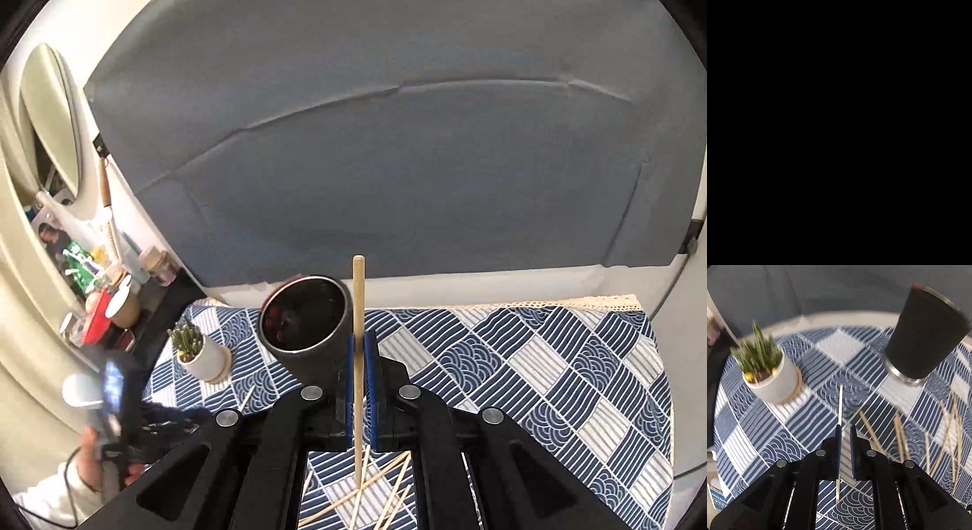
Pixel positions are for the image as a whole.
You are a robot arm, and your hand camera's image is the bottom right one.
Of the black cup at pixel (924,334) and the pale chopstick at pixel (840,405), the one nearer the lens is the black cup.
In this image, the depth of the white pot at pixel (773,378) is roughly 137 millimetres.
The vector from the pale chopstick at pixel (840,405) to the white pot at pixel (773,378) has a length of 106 millimetres.
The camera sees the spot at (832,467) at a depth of 73 millimetres.
